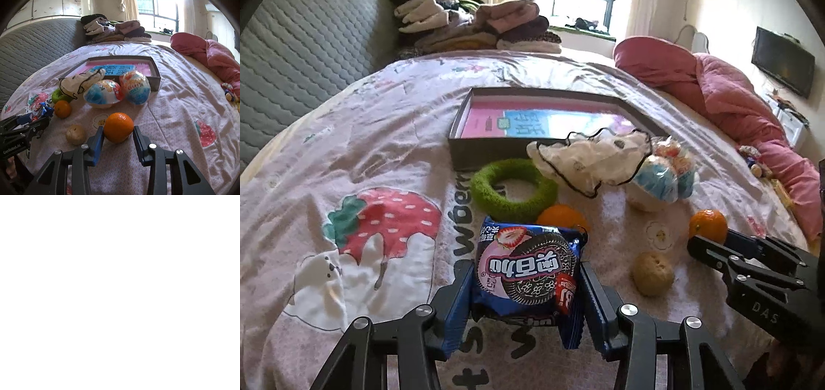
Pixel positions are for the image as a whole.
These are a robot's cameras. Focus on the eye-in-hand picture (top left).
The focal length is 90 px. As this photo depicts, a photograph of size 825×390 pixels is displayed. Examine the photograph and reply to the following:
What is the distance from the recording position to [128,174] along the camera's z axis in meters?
0.09

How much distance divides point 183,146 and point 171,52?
0.67 m

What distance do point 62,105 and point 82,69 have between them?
254 millimetres

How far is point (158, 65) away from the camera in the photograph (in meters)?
0.34

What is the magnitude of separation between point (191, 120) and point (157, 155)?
11.9cm

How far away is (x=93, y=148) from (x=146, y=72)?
274mm

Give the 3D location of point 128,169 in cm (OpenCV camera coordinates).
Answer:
(1.2, 8.2, 9.5)

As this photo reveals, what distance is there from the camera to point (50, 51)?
0.62 m

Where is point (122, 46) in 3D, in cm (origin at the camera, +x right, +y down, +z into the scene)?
(2.8, -47.5, 64.1)

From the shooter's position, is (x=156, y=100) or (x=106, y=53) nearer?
(x=156, y=100)

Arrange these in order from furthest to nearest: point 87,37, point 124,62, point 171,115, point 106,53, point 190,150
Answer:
point 87,37
point 106,53
point 124,62
point 171,115
point 190,150

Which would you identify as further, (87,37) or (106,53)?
(87,37)

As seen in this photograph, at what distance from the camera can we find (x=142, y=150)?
0.07 m

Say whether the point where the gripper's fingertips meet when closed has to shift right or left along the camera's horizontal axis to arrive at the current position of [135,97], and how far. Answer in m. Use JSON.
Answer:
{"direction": "right", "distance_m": 0.026}

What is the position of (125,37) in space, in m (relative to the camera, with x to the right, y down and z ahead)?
(0.083, -0.963, 1.044)

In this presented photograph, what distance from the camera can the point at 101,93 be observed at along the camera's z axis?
0.14 metres

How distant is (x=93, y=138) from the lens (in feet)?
0.29

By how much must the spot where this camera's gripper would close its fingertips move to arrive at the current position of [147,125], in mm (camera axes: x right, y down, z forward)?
(45, -3, 13)

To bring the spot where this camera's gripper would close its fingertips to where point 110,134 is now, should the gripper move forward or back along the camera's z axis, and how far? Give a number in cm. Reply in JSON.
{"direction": "back", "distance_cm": 2.9}

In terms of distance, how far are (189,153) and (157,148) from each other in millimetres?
86

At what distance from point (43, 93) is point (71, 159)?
299 mm

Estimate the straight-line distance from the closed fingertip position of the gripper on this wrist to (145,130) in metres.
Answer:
0.04

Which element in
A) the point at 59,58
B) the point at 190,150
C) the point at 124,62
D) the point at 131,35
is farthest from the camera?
the point at 131,35

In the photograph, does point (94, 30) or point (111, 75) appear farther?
point (94, 30)

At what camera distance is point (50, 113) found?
136 millimetres

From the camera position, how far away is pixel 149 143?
0.260ft

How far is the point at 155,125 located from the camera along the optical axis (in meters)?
0.14
